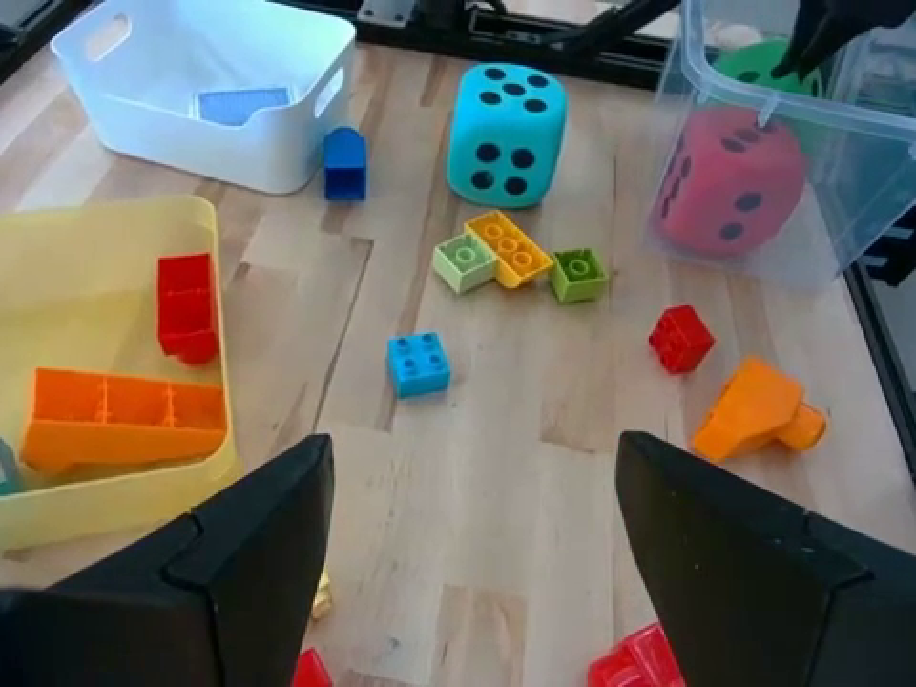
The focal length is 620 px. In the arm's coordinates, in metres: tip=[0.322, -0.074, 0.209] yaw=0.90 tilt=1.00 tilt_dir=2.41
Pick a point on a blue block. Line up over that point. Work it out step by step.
Blue block: pixel (416, 361)
Going straight down, the gripper lands at: (403, 678)
Error right in the image: about 0.002 m
Error up in the image: about 0.169 m
Image right, in the arm's axes = (cos(yaw), sin(yaw)) = (cos(0.90), sin(0.90)) = (0.622, 0.783)
Image up, in the arm's axes = (-sin(yaw), cos(yaw)) = (-0.783, 0.622)
Move = error right * image right + error up * image up = 0.002 * (0.622, 0.783) + 0.169 * (-0.783, 0.622) = (-0.131, 0.107) m
New position = tip + move = (0.322, -0.074) + (-0.131, 0.107) = (0.191, 0.033) m
Distance to move = sqrt((-0.131)^2 + 0.107^2) = 0.169 m
Lined up before the move (within 0.02 m)? 0.169 >= 0.02, so no
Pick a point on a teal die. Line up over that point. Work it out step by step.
Teal die: pixel (510, 107)
Going straight down, the gripper lands at: (403, 678)
Error right in the image: about 0.063 m
Error up in the image: about 0.352 m
Image right, in the arm's axes = (cos(yaw), sin(yaw)) = (cos(0.90), sin(0.90)) = (0.622, 0.783)
Image up, in the arm's axes = (-sin(yaw), cos(yaw)) = (-0.783, 0.622)
Move = error right * image right + error up * image up = 0.063 * (0.622, 0.783) + 0.352 * (-0.783, 0.622) = (-0.236, 0.268) m
New position = tip + move = (0.322, -0.074) + (-0.236, 0.268) = (0.086, 0.194) m
Distance to move = sqrt((-0.236)^2 + 0.268^2) = 0.357 m
Lined up before the move (within 0.02 m)? 0.357 >= 0.02, so no
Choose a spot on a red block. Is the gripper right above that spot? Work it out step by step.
Red block: pixel (680, 340)
Going straight down, the gripper lands at: (403, 678)
Error right in the image: about 0.170 m
Error up in the image: about 0.191 m
Image right, in the arm's axes = (cos(yaw), sin(yaw)) = (cos(0.90), sin(0.90)) = (0.622, 0.783)
Image up, in the arm's axes = (-sin(yaw), cos(yaw)) = (-0.783, 0.622)
Move = error right * image right + error up * image up = 0.170 * (0.622, 0.783) + 0.191 * (-0.783, 0.622) = (-0.044, 0.252) m
New position = tip + move = (0.322, -0.074) + (-0.044, 0.252) = (0.278, 0.178) m
Distance to move = sqrt((-0.044)^2 + 0.252^2) = 0.256 m
Lined up (within 0.02 m)? 0.256 >= 0.02, so no
